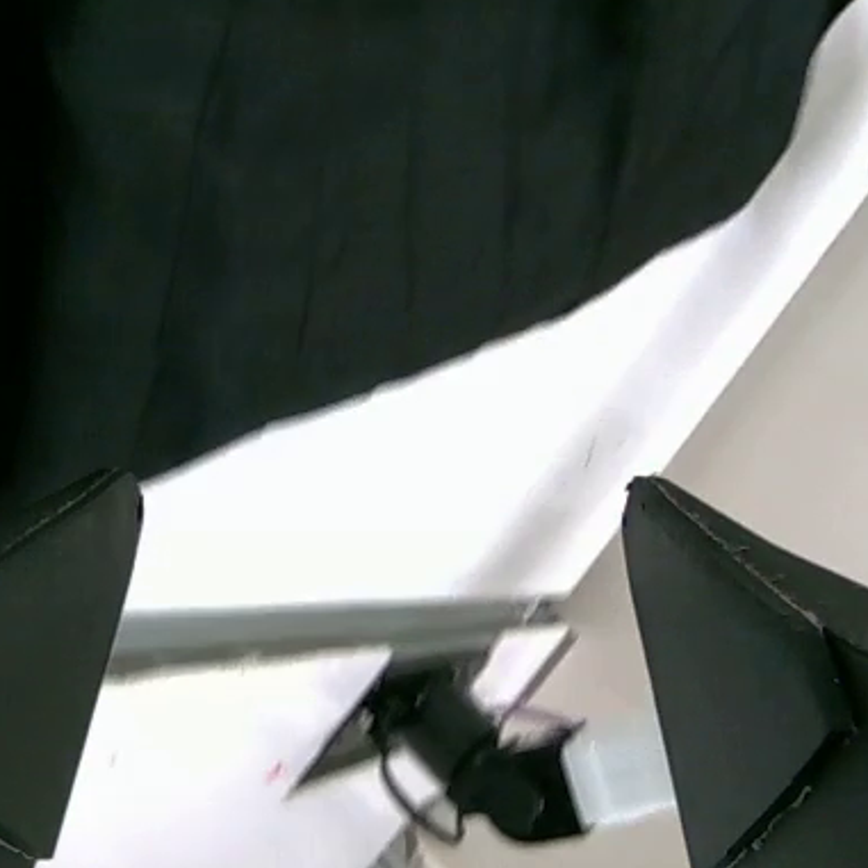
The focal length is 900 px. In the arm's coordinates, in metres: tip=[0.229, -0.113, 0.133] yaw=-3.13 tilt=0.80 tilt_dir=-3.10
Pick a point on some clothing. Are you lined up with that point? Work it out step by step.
Clothing: pixel (336, 112)
Spot straight below the gripper: (69, 234)
Offset right in the picture ≈ 0.078 m
Offset up in the picture ≈ -0.006 m (as if seen from straight overhead; perspective puts the point's pixel above the landing spot)
Picture right, in the arm's axes = (cos(yaw), sin(yaw)) = (cos(-3.13), sin(-3.13)) = (-1.000, -0.012)
Picture up, in the arm's axes = (-sin(yaw), cos(yaw)) = (0.012, -1.000)
Move = offset right · picture right + offset up · picture up = 0.078 · (-1.000, -0.012) + (-0.006) · (0.012, -1.000) = (-0.078, 0.005) m
New position = tip + move = (0.229, -0.113) + (-0.078, 0.005) = (0.151, -0.108) m
Distance to move = √((-0.078)² + 0.005²) = 0.078 m
Lined up (within 0.02 m)? 0.078 ≥ 0.02, so no
